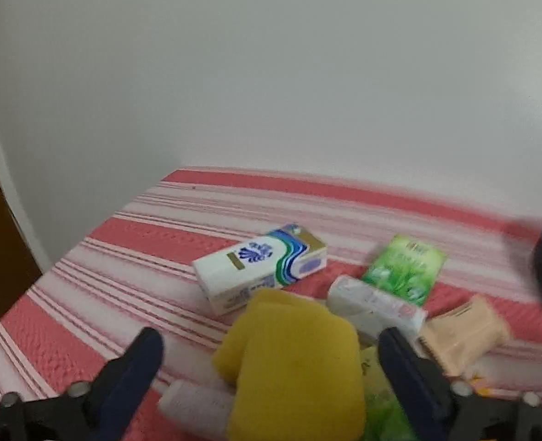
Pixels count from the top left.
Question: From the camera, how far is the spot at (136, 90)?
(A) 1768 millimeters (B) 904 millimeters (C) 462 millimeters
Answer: C

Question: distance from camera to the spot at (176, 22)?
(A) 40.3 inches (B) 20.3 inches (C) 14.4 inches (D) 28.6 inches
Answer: C

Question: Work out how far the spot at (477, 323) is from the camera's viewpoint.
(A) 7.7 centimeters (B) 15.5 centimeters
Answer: B

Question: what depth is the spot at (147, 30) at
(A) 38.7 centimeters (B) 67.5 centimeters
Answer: A

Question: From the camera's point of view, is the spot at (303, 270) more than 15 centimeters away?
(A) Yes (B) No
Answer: A

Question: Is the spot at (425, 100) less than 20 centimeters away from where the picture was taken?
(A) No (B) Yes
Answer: A

